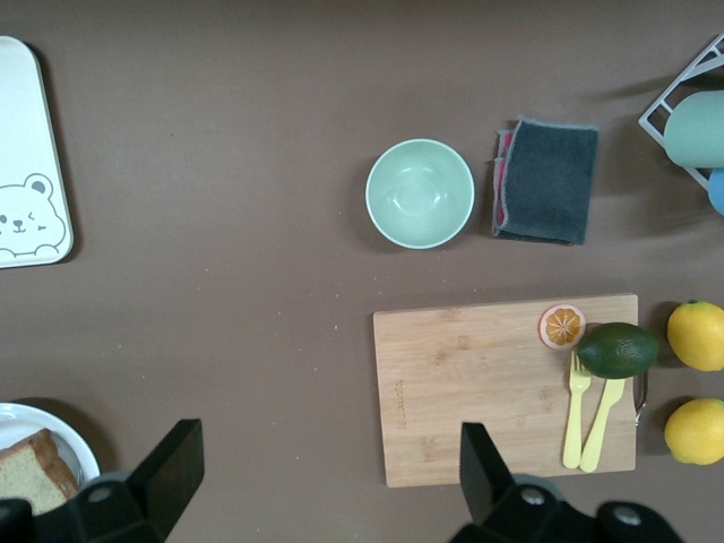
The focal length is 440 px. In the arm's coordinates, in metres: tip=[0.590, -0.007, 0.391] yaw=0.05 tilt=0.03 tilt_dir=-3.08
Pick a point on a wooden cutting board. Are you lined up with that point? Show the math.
Wooden cutting board: pixel (473, 362)
Spot straight below the gripper: (361, 284)
Error right in the picture ≈ 0.140 m
Error up in the picture ≈ -0.099 m
Picture right, in the arm's axes = (cos(yaw), sin(yaw)) = (cos(0.05), sin(0.05)) = (0.999, 0.050)
Picture up, in the arm's axes = (-sin(yaw), cos(yaw)) = (-0.050, 0.999)
Move = error right · picture right + error up · picture up = 0.140 · (0.999, 0.050) + (-0.099) · (-0.050, 0.999) = (0.145, -0.092) m
New position = tip + move = (0.590, -0.007) + (0.145, -0.092) = (0.735, -0.099) m
Length of the move = √(0.145² + (-0.092)²) = 0.172 m
Lined up (within 0.02 m)? 0.172 ≥ 0.02, so no
